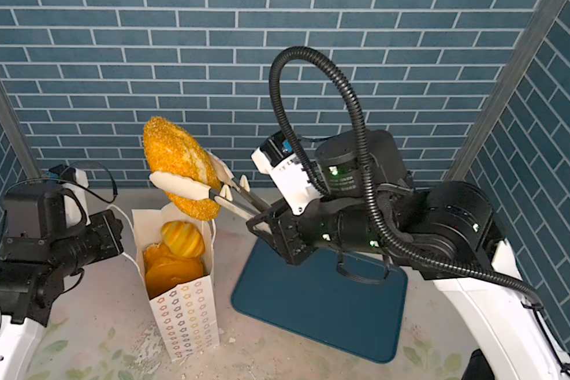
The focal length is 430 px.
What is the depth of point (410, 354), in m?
0.93
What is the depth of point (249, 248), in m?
1.11
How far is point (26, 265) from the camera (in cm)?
47.6
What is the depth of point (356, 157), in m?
0.38
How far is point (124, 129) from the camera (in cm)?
113.1
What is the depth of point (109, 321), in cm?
98.1
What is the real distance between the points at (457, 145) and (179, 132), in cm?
88.3
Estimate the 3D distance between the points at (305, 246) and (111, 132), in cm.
80.3
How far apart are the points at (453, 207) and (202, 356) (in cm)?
67.4
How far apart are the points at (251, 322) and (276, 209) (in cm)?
53.6
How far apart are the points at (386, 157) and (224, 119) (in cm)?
79.0
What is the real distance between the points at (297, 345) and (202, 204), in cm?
46.0
